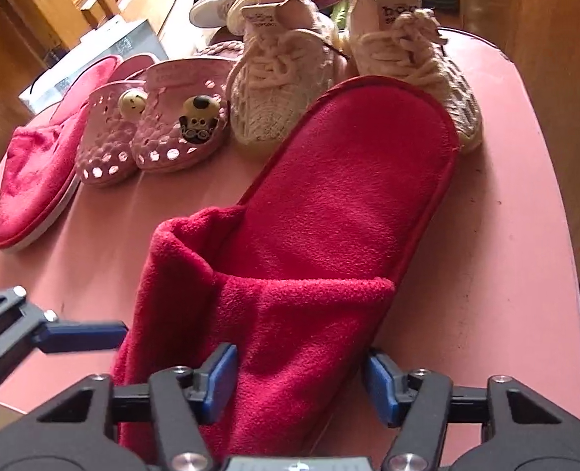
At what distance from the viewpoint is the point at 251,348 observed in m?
0.15

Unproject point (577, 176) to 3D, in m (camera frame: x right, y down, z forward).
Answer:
(0.223, -0.052, 0.224)

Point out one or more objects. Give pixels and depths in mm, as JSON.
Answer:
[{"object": "pink table", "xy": [509, 269], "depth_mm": 165}, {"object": "matching red slipper", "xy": [40, 174], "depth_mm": 285}]

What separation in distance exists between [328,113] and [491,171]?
0.333ft

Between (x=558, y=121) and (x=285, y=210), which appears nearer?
(x=285, y=210)

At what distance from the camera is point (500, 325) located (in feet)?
0.50

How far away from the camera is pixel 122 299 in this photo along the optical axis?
21.9 centimetres

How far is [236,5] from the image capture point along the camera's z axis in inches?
30.07

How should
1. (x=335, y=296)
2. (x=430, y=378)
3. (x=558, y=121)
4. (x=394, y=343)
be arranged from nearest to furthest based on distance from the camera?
1. (x=430, y=378)
2. (x=335, y=296)
3. (x=394, y=343)
4. (x=558, y=121)

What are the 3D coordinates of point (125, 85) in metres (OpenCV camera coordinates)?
(-0.131, -0.122, 0.259)

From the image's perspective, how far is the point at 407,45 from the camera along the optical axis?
0.18 m

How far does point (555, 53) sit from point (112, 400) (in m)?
0.34

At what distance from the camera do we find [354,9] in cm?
19.8

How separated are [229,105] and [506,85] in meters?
0.20

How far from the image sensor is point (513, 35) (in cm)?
27.8

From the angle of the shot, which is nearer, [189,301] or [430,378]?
[430,378]

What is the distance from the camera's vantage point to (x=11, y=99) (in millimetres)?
496

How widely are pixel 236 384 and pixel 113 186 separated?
0.21 meters
